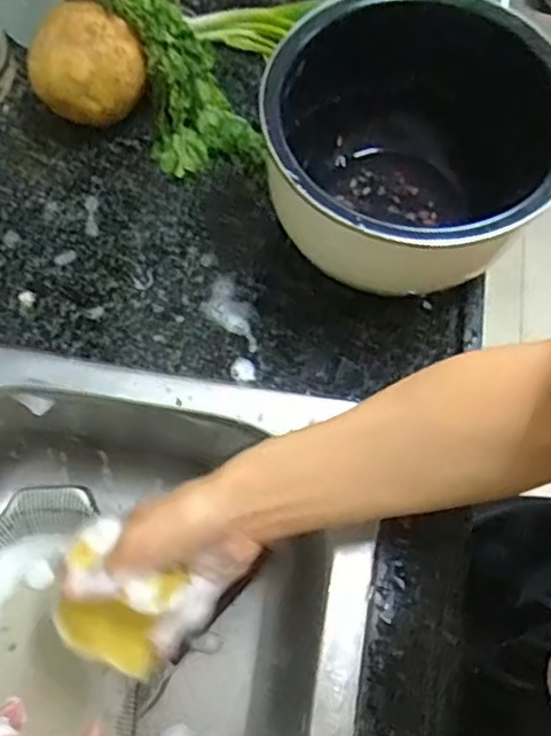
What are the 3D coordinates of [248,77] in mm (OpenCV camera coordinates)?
(-25, -252, 629)

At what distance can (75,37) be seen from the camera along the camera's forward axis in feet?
1.76

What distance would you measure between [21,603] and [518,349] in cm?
44.6

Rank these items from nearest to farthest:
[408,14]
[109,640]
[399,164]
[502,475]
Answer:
1. [502,475]
2. [109,640]
3. [408,14]
4. [399,164]

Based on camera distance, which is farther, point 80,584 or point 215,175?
point 215,175

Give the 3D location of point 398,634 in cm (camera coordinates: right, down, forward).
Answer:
(8.0, 17.6, 44.9)

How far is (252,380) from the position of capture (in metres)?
0.52

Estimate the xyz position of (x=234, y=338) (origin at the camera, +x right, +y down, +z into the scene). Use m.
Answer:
(-0.032, -0.021, 0.526)

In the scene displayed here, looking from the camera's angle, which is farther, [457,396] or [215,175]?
[215,175]

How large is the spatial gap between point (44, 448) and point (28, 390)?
11.1cm

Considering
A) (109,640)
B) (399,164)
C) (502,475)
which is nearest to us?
(502,475)

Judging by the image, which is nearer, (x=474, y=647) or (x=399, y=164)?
(x=474, y=647)

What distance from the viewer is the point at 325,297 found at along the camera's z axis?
0.54 meters

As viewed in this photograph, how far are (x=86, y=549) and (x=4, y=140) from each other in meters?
0.37

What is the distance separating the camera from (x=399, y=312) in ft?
1.77

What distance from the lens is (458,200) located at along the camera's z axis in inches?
22.40

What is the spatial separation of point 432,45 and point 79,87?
261 mm

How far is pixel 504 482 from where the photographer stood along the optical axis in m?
0.37

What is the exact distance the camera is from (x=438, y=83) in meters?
0.53

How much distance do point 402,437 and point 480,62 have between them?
29.3cm

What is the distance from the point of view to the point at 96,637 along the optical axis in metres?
0.42

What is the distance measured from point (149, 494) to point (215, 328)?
0.19 meters

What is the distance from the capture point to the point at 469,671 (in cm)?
44.6
